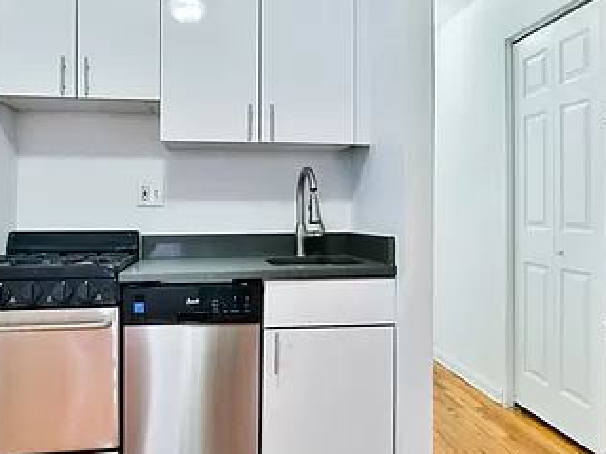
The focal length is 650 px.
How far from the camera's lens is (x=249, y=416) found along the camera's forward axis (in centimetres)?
224

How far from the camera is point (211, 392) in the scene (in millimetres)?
2225

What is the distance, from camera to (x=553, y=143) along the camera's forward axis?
331cm

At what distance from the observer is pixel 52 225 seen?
9.03 ft

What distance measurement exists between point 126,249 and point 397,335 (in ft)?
3.98

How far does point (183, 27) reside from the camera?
2.52 meters

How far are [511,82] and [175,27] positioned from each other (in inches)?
84.3

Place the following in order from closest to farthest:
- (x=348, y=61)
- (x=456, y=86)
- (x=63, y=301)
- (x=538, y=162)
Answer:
(x=63, y=301) < (x=348, y=61) < (x=538, y=162) < (x=456, y=86)

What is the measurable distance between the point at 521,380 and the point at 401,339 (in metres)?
1.75

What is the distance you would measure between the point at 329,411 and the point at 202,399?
44 centimetres

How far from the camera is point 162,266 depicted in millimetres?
2429

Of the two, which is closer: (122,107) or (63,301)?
(63,301)

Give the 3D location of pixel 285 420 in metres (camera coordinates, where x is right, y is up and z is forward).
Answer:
(-0.06, -0.67, 2.25)

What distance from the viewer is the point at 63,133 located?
2773mm

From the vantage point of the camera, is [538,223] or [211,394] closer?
[211,394]

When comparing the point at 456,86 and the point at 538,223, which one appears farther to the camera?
the point at 456,86

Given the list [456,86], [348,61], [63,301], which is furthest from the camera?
[456,86]

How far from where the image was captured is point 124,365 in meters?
2.18

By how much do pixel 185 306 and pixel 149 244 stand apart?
68 centimetres

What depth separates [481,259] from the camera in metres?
4.09

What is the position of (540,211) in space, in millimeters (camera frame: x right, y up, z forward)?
(1296, 83, 3480)

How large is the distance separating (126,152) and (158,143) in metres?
0.14

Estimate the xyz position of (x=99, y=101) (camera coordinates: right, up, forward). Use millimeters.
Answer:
(-786, 487, 2532)
